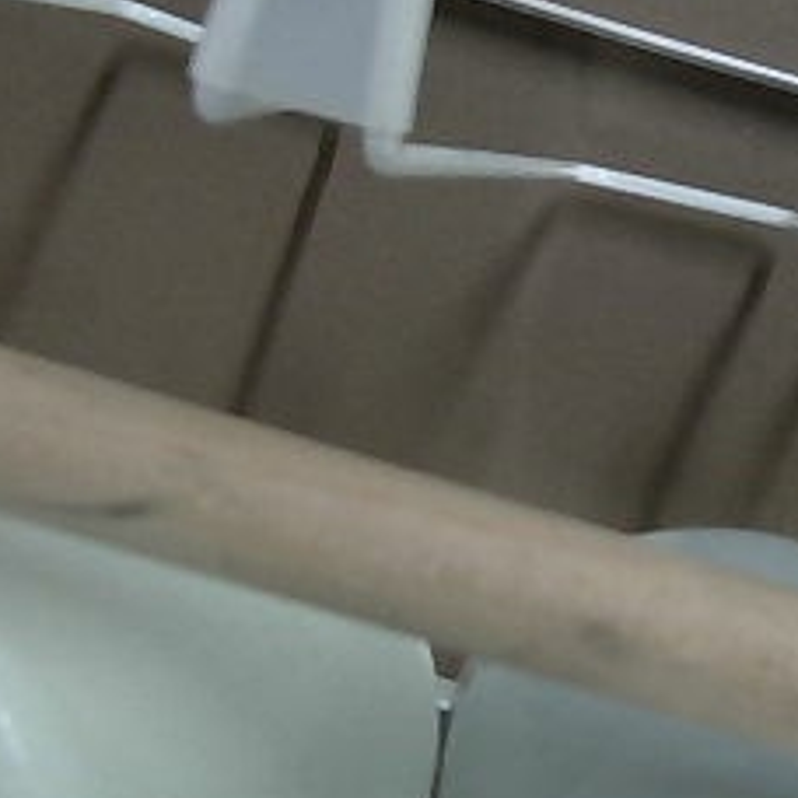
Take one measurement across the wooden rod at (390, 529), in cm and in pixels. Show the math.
Real size ≈ 1.3 cm
Endpoints: (363, 618), (407, 474)
Apparent size = √((407 - 363)² + (618 - 474)²) = 151 px
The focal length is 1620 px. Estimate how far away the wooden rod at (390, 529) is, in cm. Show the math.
Distance = focal length × real size / apparent size = 1620 × 1.3 / 151 = 13.9 cm
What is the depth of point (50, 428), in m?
0.13
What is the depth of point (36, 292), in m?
0.31
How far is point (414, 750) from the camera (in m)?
0.22
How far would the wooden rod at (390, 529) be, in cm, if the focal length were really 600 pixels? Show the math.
Distance = focal length × real size / apparent size = 600 × 1.3 / 151 = 5.2 cm
